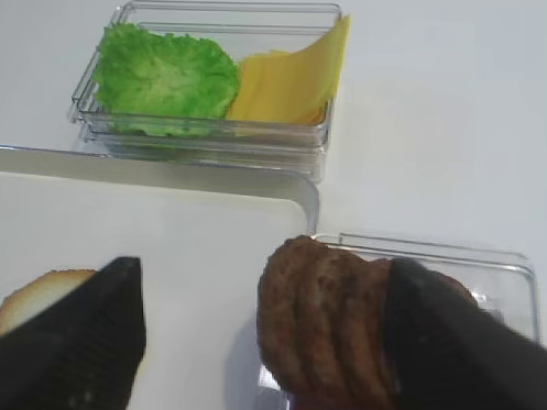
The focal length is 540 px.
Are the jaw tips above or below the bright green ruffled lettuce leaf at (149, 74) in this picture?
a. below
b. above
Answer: a
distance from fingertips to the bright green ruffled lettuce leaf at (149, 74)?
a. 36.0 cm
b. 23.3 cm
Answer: a
